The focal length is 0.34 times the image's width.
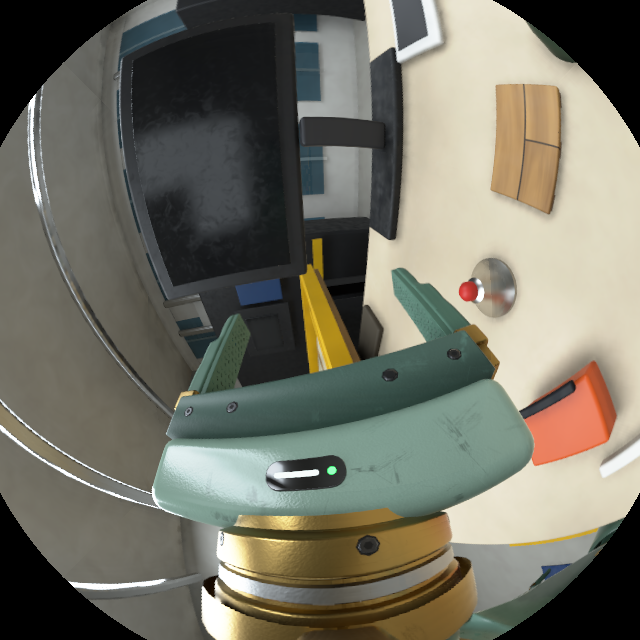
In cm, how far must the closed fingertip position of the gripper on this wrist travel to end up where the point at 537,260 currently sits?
31.3

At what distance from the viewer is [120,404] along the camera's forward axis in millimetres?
1590

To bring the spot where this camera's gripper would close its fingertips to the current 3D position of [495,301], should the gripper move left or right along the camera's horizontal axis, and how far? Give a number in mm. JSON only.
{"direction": "right", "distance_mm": 271}

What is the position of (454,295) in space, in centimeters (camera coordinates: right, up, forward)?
(27.6, 5.0, 39.0)

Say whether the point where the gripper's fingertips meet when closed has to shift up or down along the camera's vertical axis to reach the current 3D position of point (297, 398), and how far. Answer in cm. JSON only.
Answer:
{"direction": "down", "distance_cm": 3.5}

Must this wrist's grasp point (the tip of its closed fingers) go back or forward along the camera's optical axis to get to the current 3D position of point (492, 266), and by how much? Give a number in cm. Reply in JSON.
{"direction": "forward", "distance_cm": 11.0}

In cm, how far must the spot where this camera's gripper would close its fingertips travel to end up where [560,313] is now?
31.9

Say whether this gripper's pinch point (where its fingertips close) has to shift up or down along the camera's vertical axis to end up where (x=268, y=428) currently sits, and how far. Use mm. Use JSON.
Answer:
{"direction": "down", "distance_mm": 42}

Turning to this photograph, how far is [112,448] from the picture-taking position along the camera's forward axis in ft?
4.003

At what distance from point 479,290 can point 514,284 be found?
0.063 meters

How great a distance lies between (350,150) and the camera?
2.051 metres

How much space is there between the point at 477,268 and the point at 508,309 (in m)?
0.088

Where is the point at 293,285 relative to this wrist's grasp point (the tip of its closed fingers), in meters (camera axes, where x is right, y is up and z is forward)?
(-0.259, 0.329, 1.986)

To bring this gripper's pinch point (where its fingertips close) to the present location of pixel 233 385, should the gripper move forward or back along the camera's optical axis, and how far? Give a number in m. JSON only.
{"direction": "back", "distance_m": 0.033}

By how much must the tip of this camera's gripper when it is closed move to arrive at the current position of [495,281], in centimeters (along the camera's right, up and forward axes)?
(26.6, 4.6, 9.9)

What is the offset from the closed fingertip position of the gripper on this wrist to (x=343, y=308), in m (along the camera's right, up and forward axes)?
(0.189, 0.080, 1.580)

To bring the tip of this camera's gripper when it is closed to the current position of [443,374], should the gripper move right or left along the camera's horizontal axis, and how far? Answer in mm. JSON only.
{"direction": "right", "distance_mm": 36}

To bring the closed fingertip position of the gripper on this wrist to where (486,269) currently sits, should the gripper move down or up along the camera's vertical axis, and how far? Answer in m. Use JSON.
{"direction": "up", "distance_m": 0.067}

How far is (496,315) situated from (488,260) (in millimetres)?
91

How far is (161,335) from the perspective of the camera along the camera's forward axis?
112.38 inches
